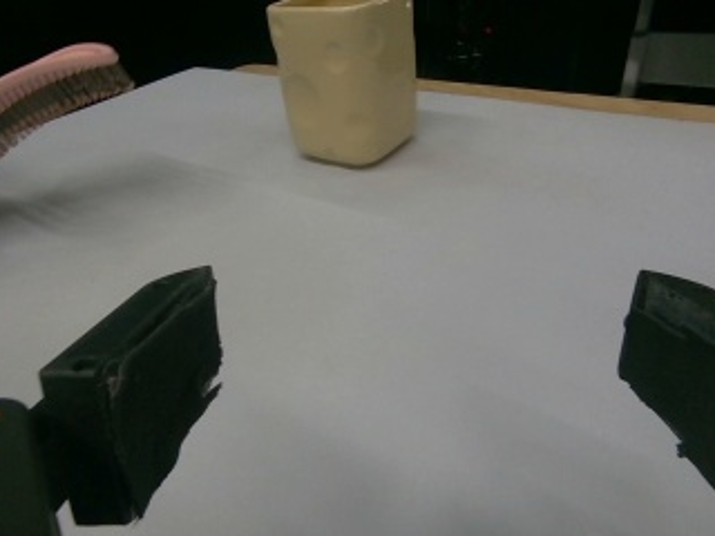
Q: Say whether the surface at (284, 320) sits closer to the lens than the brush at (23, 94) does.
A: yes
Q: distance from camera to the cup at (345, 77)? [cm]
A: 31.9
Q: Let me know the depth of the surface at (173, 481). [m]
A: 0.179
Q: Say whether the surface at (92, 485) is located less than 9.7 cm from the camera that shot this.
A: yes
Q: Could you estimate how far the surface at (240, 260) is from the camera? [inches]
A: 11.4
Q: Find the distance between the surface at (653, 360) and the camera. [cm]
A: 8.3
